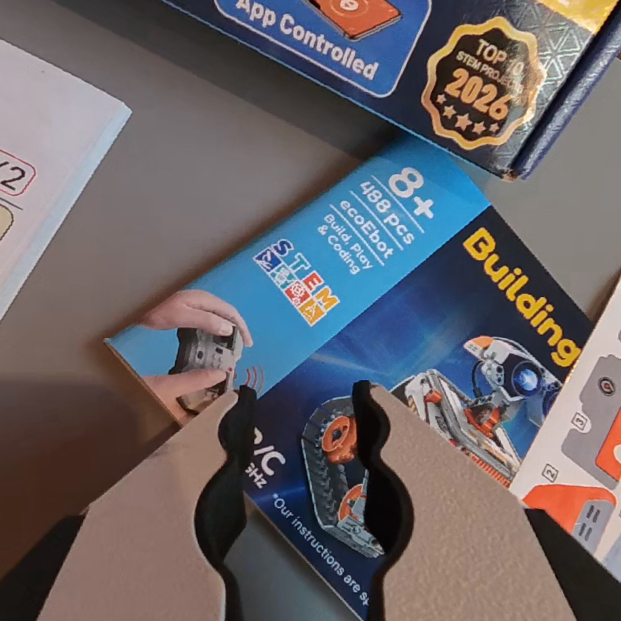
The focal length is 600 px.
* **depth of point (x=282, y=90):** 21 cm
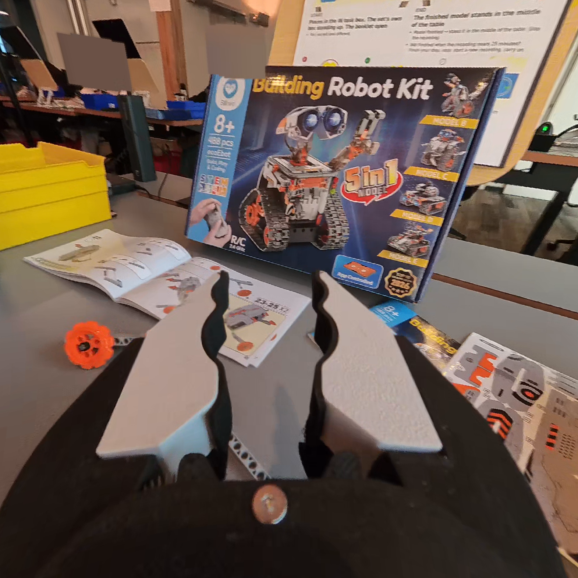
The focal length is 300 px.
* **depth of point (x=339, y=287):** 12 cm
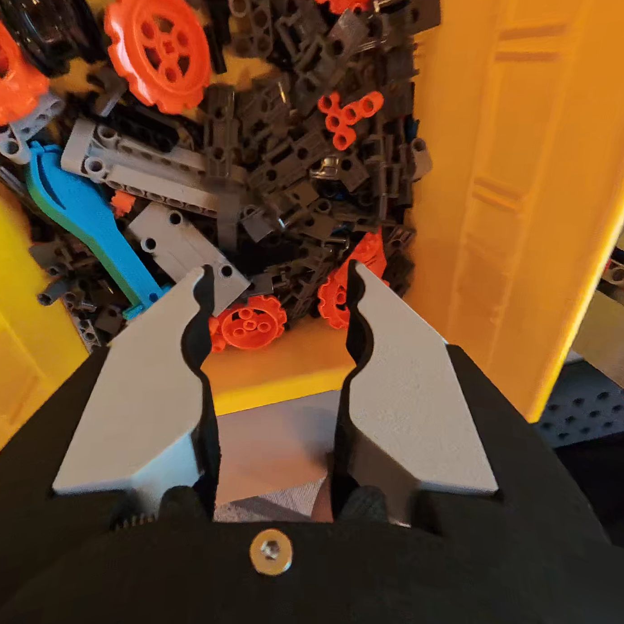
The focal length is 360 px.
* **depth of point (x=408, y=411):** 8 cm
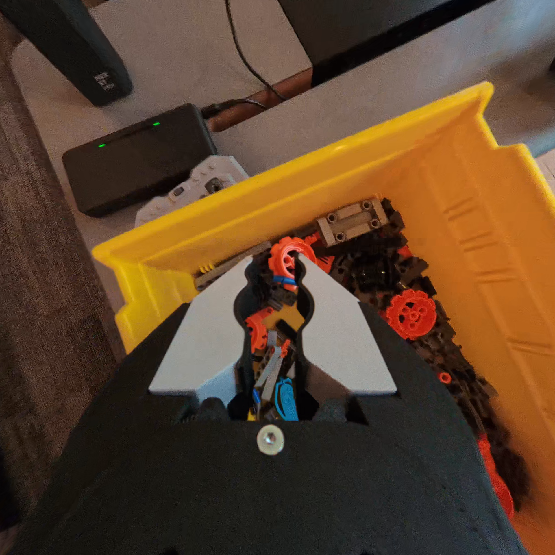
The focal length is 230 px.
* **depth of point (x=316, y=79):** 24 cm
